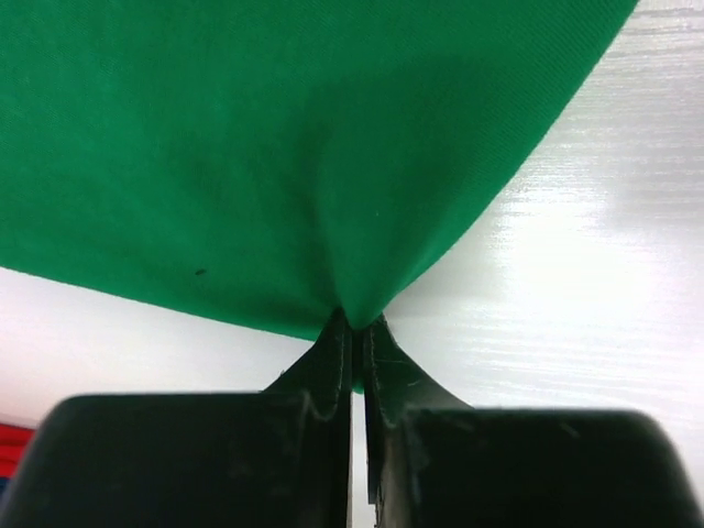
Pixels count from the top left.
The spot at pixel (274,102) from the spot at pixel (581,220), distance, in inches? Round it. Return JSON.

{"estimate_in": 4}

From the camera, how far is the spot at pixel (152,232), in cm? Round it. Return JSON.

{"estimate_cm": 14}

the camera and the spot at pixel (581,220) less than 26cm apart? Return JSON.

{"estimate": true}

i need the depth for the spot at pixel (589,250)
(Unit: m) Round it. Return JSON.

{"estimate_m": 0.12}

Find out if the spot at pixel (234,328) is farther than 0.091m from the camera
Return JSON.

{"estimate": true}

